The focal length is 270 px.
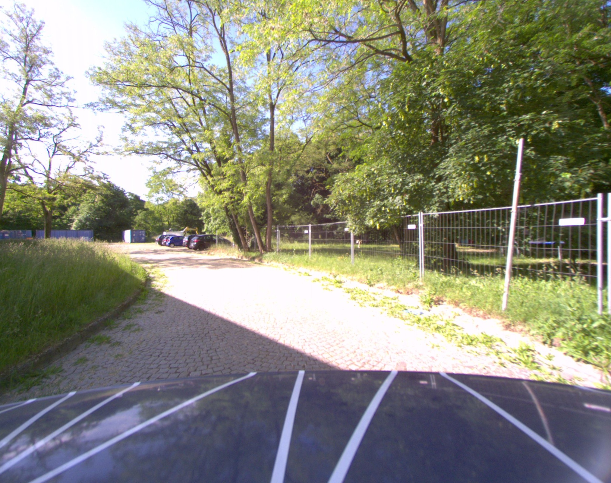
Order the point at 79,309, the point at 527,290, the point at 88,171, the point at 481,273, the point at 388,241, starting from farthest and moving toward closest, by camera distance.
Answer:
the point at 388,241
the point at 88,171
the point at 481,273
the point at 527,290
the point at 79,309

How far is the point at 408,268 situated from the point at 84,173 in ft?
108

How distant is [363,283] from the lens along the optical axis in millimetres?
8278

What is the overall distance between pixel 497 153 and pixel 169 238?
36939mm

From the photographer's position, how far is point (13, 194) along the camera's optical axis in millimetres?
19522

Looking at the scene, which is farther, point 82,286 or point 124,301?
point 124,301

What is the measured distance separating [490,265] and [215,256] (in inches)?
724

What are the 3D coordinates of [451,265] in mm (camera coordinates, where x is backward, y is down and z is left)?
(-9880, 839, -5223)

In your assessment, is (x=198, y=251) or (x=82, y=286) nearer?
(x=82, y=286)

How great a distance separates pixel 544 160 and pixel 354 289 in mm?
5536

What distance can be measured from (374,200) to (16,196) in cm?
2596

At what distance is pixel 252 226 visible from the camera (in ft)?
61.0

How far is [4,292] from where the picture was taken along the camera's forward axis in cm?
397

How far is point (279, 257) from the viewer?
1561cm

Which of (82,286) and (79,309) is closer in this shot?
(79,309)

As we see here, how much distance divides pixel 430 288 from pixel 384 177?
10.9 feet

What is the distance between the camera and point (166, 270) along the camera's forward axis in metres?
13.9

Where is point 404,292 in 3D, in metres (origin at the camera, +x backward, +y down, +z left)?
(-7.03, 1.28, -2.50)

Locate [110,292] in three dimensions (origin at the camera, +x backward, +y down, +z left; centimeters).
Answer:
(-684, 125, 488)

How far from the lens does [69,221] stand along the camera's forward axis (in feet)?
201

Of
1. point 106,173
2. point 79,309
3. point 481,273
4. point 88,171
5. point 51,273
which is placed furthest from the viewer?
point 106,173

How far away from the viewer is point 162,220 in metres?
65.1

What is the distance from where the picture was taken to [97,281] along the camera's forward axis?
6090mm
